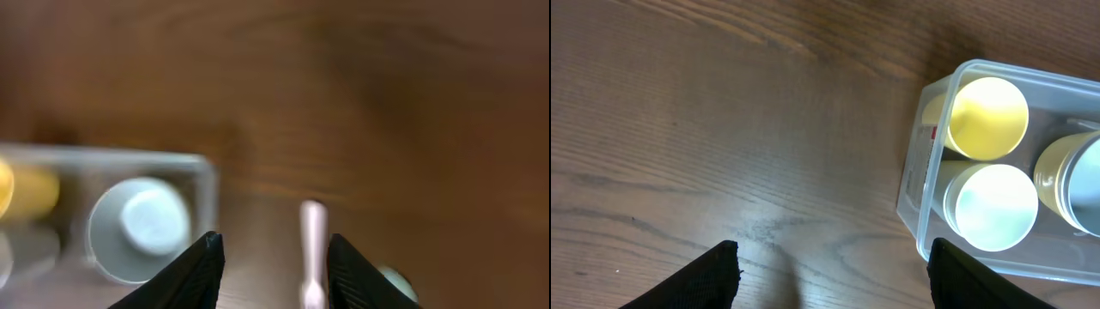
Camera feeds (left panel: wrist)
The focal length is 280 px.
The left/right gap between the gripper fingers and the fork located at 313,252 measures 5 cm right.
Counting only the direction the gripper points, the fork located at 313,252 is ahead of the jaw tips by 21 cm.
